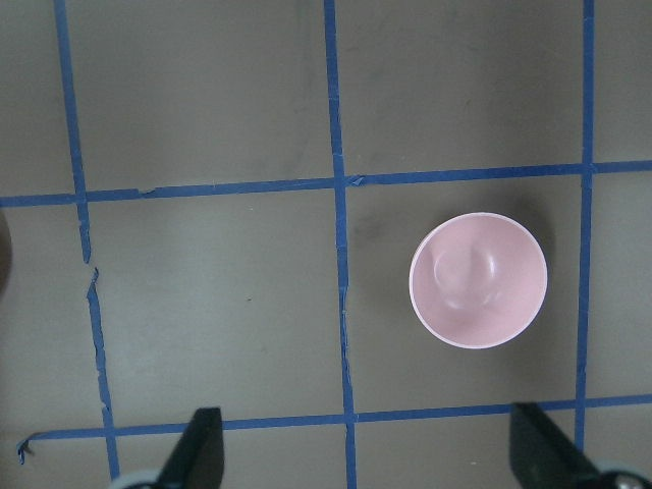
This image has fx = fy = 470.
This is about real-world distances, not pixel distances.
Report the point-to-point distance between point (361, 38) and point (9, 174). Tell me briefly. Around 347 mm.
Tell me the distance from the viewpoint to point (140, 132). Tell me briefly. About 434 mm from the camera.
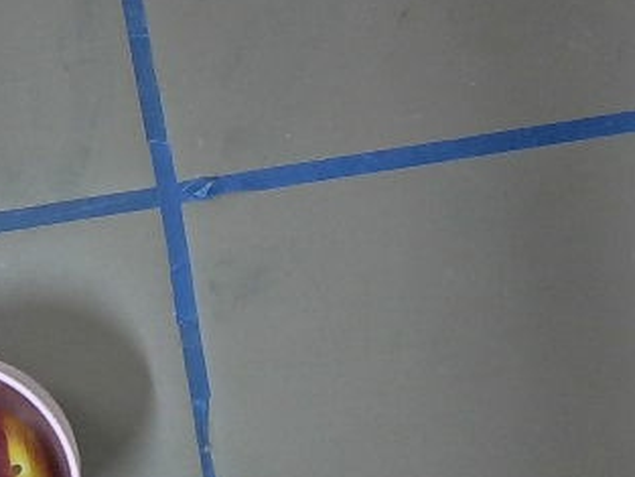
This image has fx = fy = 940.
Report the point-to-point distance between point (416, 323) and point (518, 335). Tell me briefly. Around 48 mm.
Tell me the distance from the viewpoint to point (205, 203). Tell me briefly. About 442 mm from the camera.
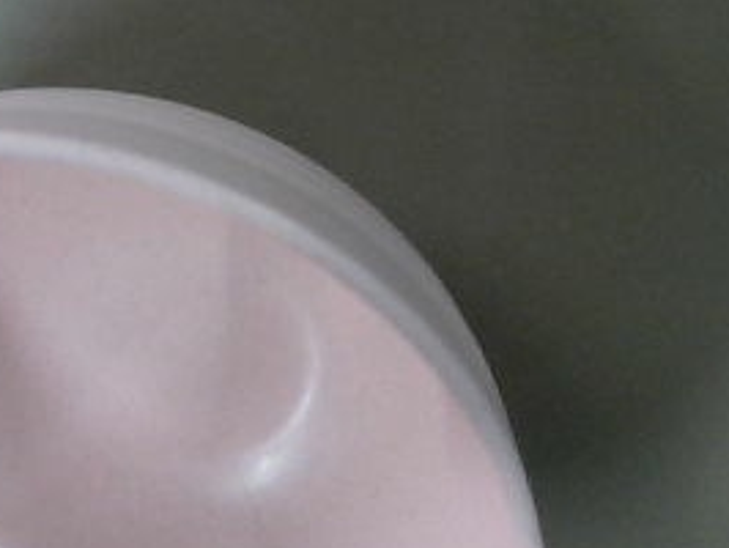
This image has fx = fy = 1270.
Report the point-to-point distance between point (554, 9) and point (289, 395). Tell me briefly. Around 74 mm.
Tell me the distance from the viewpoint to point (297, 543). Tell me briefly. About 210 mm from the camera.
